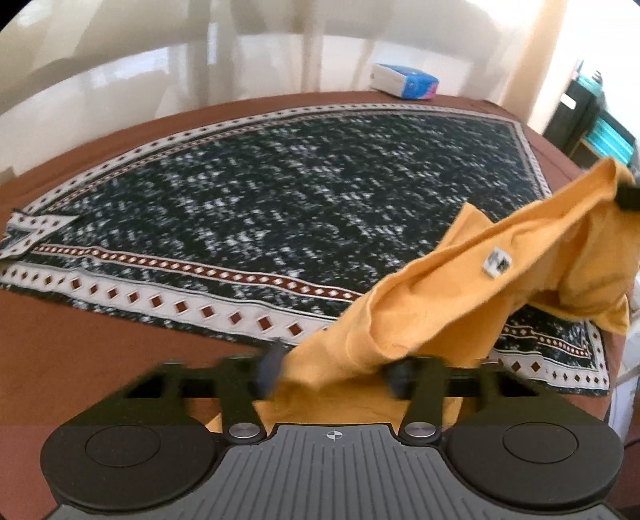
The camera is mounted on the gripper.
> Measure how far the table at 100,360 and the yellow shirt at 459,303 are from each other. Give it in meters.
0.214m
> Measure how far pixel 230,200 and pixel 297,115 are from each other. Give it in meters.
0.206m
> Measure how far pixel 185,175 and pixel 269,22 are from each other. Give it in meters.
0.304m
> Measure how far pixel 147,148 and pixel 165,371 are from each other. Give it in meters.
0.315m
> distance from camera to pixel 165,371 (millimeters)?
83mm
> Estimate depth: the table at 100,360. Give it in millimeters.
147mm
